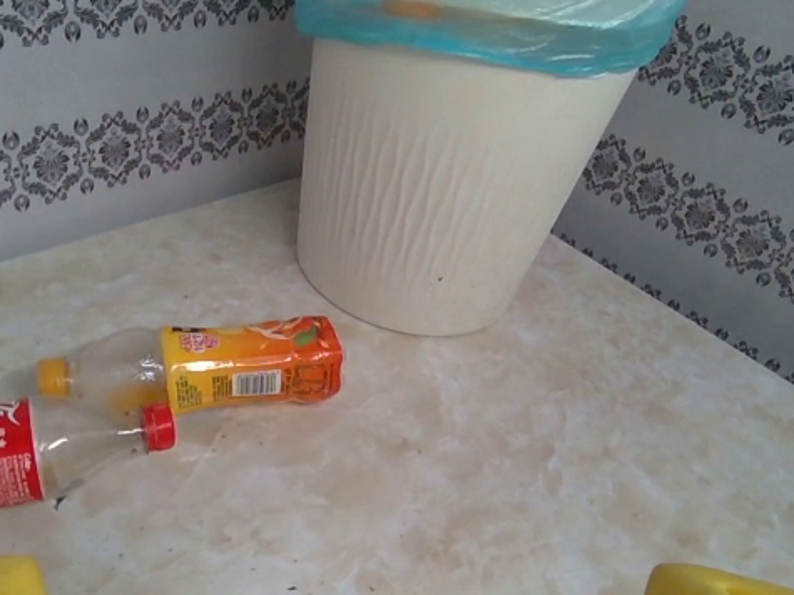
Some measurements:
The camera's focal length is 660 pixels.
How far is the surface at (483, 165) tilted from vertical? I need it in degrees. 5°
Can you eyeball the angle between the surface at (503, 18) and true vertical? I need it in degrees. 0°
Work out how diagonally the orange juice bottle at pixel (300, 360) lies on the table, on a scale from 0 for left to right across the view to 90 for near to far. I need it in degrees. 9°
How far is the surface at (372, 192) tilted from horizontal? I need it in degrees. 85°
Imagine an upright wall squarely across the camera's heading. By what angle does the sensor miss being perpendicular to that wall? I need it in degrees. 54°
